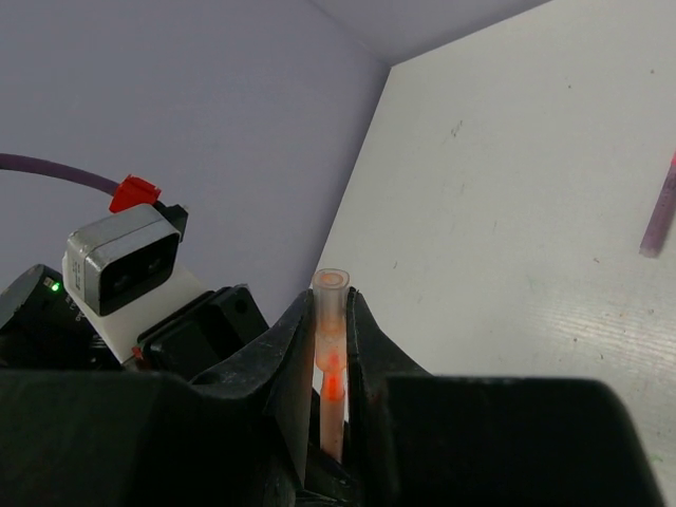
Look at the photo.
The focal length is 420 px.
Of the point at (581, 217) and the point at (421, 102), which one is farther from the camera? Reply in plain English.
Measured from the camera, the farther of the point at (421, 102) and the point at (581, 217) is the point at (421, 102).

In this picture, how far from the camera is the point at (345, 463)? Reply in plain English.
Relative to the camera, the point at (345, 463) sits at a depth of 7.8 inches.

Could you estimate how far the point at (201, 85) is from the camera? Reply in plain English.
In this image, the depth of the point at (201, 85) is roughly 26.7 inches.

which of the point at (527, 85) and the point at (106, 168) does the camera see from farther away
Reply in plain English.
Between the point at (527, 85) and the point at (106, 168), the more distant from the lens is the point at (106, 168).

What's the depth to the point at (63, 223)? Reply in plain English.
Relative to the camera, the point at (63, 223) sits at a depth of 23.5 inches.

Distance between the point at (106, 168) and the point at (201, 85) please
Reply in plain English.
Straight-line distance, the point at (106, 168) to the point at (201, 85): 7.9 inches.

